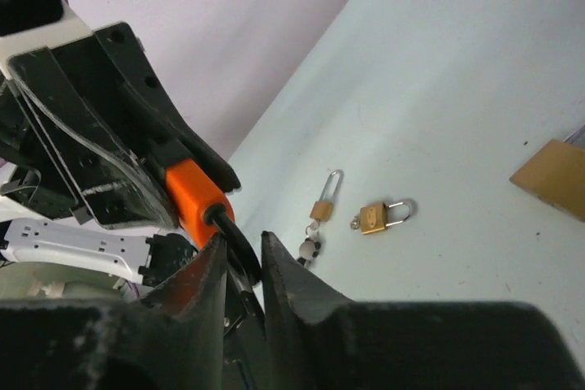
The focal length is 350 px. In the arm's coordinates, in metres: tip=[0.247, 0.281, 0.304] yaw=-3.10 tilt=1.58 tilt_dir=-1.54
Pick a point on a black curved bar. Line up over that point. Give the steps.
Black curved bar: pixel (243, 253)
Where the gripper would land: (244, 236)
Offset right in the image ≈ 0.006 m
Offset up in the image ≈ -0.014 m
Image right, in the arm's axes = (cos(yaw), sin(yaw)) = (cos(-3.10), sin(-3.10)) = (-0.999, -0.042)
Image up, in the arm's axes = (-sin(yaw), cos(yaw)) = (0.042, -0.999)
Move = offset right × image right + offset up × image up = 0.006 × (-0.999, -0.042) + (-0.014) × (0.042, -0.999) = (-0.007, 0.014) m
New position = tip + move = (0.247, 0.281) + (-0.007, 0.014) = (0.240, 0.295) m
Length of the move = √((-0.007)² + 0.014²) = 0.016 m
Lined up already (within 0.02 m)? 0.016 < 0.02, so yes
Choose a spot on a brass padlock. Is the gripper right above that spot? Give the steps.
Brass padlock: pixel (552, 175)
Where the gripper would land: (244, 236)
Offset right in the image ≈ 0.119 m
Offset up in the image ≈ 0.127 m
Image right, in the arm's axes = (cos(yaw), sin(yaw)) = (cos(-3.10), sin(-3.10)) = (-0.999, -0.042)
Image up, in the arm's axes = (-sin(yaw), cos(yaw)) = (0.042, -0.999)
Move = offset right × image right + offset up × image up = 0.119 × (-0.999, -0.042) + 0.127 × (0.042, -0.999) = (-0.114, -0.132) m
New position = tip + move = (0.247, 0.281) + (-0.114, -0.132) = (0.133, 0.149) m
Length of the move = √((-0.114)² + (-0.132)²) = 0.174 m
Lined up (within 0.02 m)? 0.174 ≥ 0.02, so no
